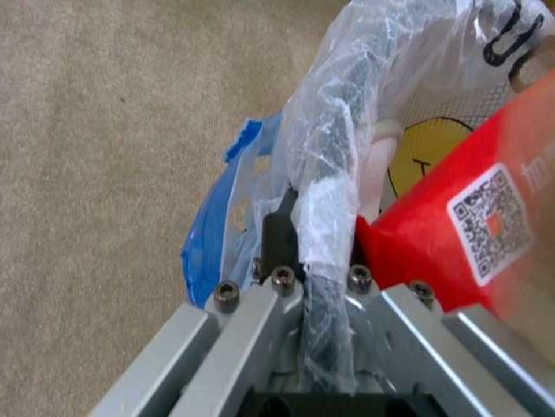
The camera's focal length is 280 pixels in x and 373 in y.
Q: How far off is the yellow smiley at (427, 150) from whoever took this picture (m)? Roughly is fine.
A: 0.20
Q: distance camera the translucent white plastic bag at (353, 116)
Measure in m. Roughly is fine.
A: 0.11
Q: Length of the straight line joining the spot at (313, 364) and the translucent white plastic bag at (353, 116) (m)? Roughly is fine.
A: 0.07
